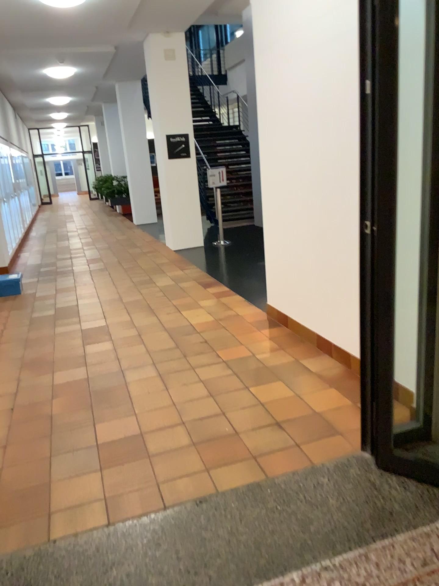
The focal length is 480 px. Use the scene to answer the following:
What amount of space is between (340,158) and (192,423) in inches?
75.3

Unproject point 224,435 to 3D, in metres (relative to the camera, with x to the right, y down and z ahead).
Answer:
(0.03, 0.83, 2.72)

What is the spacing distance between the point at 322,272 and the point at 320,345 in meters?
0.63

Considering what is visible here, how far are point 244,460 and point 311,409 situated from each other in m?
0.63

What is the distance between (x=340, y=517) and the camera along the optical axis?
2.05 metres

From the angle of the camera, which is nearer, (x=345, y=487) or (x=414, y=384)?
(x=345, y=487)

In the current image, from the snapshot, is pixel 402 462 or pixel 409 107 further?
pixel 409 107

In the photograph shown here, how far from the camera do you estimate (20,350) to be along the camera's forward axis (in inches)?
173

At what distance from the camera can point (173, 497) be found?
2.26 meters

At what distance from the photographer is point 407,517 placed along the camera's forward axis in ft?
6.61

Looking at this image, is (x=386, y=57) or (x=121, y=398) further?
(x=121, y=398)

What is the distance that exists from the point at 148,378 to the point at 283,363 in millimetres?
1011

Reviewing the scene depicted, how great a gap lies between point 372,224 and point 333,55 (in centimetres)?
150

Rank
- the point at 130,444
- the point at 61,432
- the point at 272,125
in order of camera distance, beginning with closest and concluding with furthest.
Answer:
the point at 130,444, the point at 61,432, the point at 272,125

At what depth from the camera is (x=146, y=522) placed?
2111 millimetres

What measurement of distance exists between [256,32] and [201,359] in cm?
274

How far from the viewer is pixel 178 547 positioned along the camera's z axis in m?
1.96

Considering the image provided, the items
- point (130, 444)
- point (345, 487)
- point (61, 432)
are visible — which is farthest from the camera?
point (61, 432)

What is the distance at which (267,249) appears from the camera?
4.45 m

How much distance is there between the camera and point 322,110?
3236 mm

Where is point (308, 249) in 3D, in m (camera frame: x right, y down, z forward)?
(0.70, -0.29, 3.75)

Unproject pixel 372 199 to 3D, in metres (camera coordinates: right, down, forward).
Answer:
(0.66, -0.37, 2.06)

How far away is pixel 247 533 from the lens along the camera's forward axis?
6.57ft
